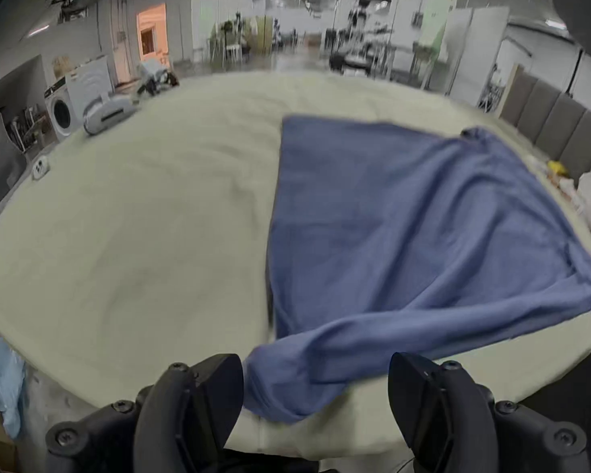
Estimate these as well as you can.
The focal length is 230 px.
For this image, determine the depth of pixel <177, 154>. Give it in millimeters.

~305 mm

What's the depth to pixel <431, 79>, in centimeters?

~302.9 cm

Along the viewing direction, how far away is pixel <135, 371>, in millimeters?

~117 mm

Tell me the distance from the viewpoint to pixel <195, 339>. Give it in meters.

~0.136 m

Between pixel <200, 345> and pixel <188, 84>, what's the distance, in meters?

~0.937 m

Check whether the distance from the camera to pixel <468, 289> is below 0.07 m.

No

